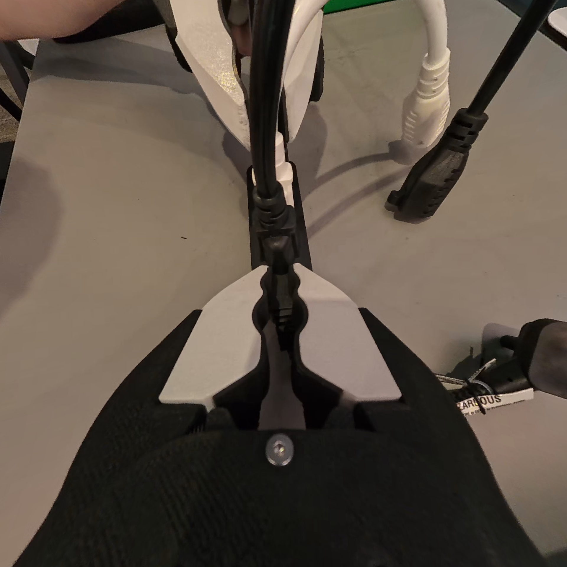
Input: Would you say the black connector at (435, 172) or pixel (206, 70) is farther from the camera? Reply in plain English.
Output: It's the black connector at (435, 172).
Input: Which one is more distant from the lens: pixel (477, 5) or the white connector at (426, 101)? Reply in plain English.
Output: Pixel (477, 5), I'd say.
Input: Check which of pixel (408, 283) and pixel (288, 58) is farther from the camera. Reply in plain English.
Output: Pixel (408, 283) sits farther back.
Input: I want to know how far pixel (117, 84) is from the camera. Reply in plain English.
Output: It's 0.277 m away.
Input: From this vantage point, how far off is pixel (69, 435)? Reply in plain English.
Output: Somewhere near 0.143 m.
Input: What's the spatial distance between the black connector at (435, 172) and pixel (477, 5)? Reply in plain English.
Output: My estimate is 0.336 m.
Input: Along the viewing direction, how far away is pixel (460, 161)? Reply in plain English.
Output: Looks like 0.147 m.
